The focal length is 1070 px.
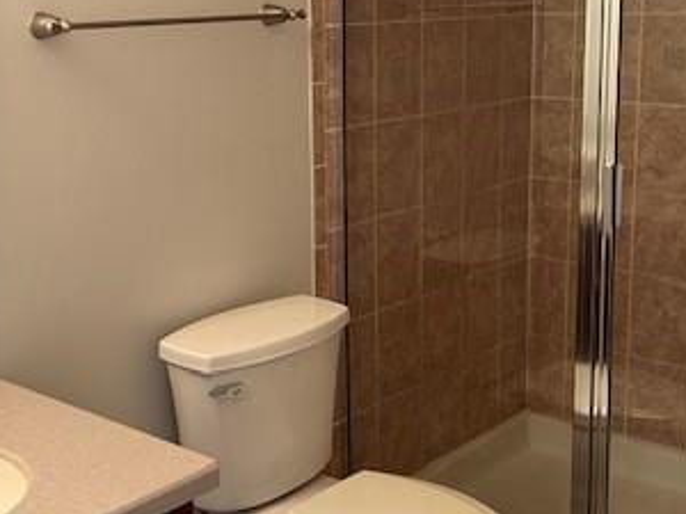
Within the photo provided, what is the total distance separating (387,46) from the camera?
8.93 feet

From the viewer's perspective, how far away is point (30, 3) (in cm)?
193

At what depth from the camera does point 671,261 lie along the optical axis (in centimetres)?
304

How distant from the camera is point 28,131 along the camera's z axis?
1969mm

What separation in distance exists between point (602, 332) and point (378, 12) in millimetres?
970

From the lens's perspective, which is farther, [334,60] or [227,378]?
[334,60]

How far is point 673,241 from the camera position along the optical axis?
3021mm

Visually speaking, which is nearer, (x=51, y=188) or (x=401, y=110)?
(x=51, y=188)

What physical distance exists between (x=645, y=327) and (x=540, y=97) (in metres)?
0.74

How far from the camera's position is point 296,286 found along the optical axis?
265cm

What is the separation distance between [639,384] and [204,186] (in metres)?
1.48

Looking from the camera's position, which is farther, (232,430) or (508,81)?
(508,81)

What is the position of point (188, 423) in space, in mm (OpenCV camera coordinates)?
(-320, 343, 2222)

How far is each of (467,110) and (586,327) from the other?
71 centimetres

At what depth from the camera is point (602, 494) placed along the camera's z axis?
2730 mm

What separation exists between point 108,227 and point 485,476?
1478 mm

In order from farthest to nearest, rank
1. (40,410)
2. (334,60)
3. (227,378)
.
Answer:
(334,60), (227,378), (40,410)

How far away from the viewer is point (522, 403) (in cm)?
311

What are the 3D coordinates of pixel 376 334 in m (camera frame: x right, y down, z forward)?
(0.09, 0.21, 2.88)

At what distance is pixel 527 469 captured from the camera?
10.00ft

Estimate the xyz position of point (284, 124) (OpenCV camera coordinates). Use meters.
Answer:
(-0.14, -0.32, 2.53)

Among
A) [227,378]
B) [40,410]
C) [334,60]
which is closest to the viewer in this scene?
[40,410]

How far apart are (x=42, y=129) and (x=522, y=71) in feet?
4.91
